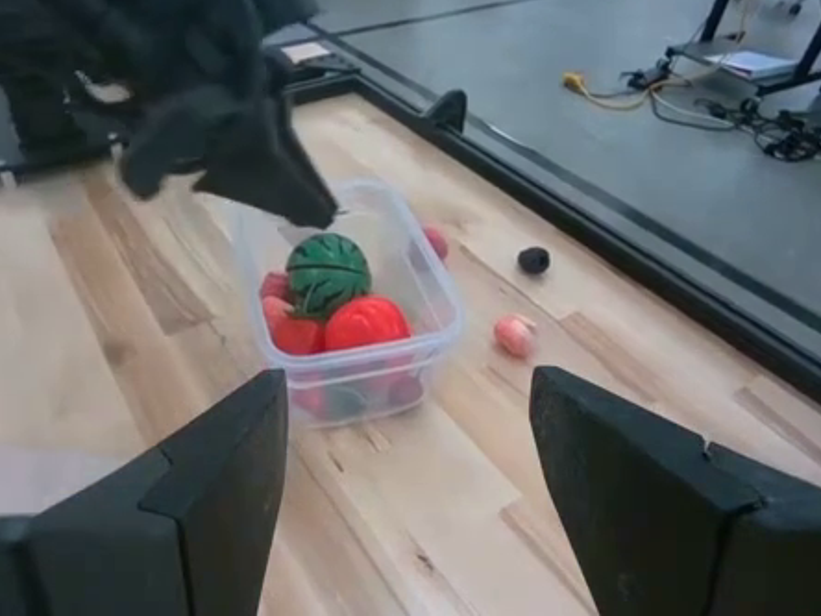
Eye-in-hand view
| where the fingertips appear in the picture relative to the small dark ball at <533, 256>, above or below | below |
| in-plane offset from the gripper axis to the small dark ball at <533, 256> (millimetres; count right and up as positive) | (141, -100) |
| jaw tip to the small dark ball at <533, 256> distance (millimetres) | 425 |
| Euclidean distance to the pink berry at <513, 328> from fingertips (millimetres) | 338 |
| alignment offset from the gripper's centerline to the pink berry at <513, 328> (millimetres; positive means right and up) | (104, -125) |
